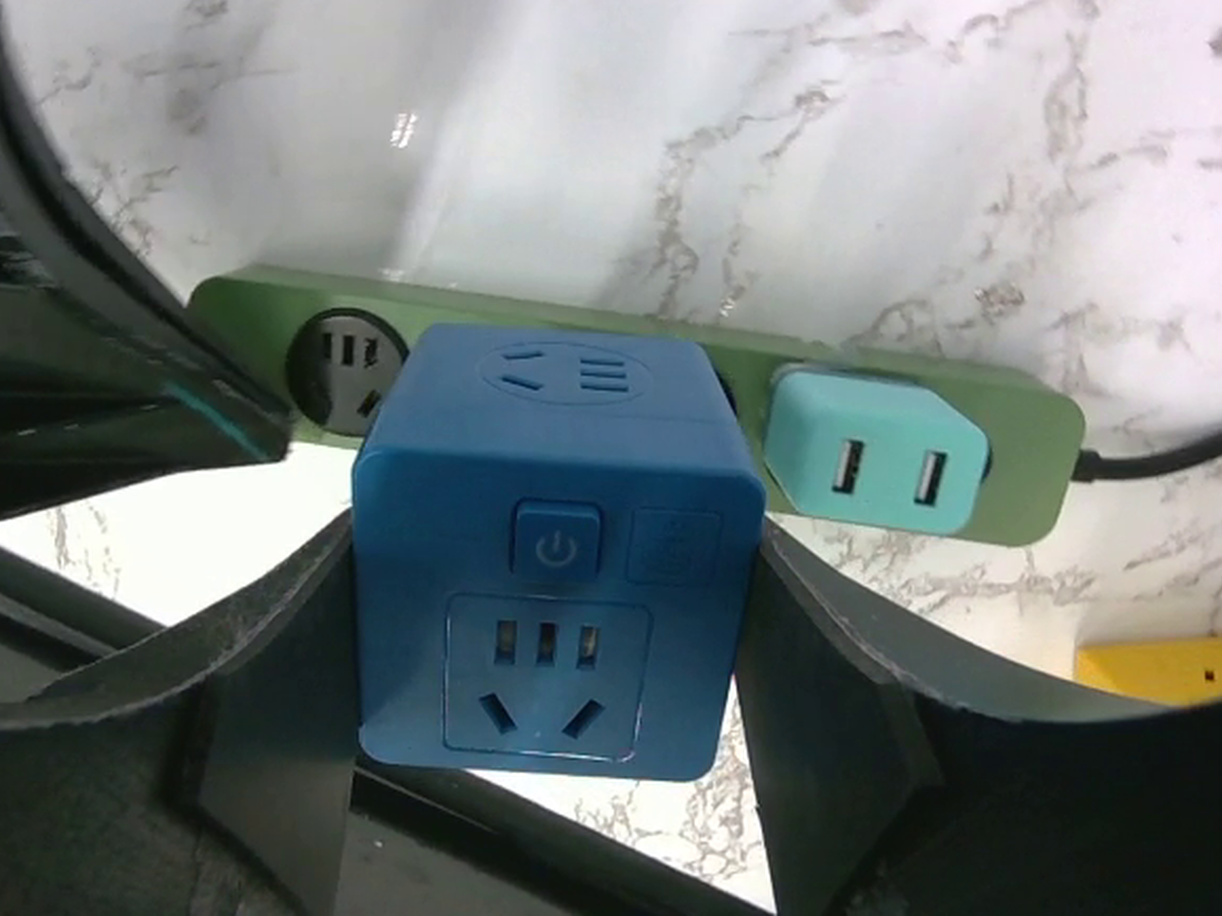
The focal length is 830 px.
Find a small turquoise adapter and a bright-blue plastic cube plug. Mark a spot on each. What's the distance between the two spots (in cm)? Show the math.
Small turquoise adapter: pixel (872, 459), depth ~ 17.7 cm
Bright-blue plastic cube plug: pixel (558, 537), depth ~ 11.6 cm
Gap in the image plane ~ 6.8 cm
Depth gap = 17.7 - 11.6 = 6.1 cm
Total distance = sqrt(gap in the image plane**2 + depth gap**2) = sqrt(6.8**2 + 6.1**2) = 9.1 cm
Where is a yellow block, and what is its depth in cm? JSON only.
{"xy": [1161, 665], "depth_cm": 24.8}
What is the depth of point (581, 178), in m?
0.24
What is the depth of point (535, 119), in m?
0.24
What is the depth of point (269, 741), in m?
0.09
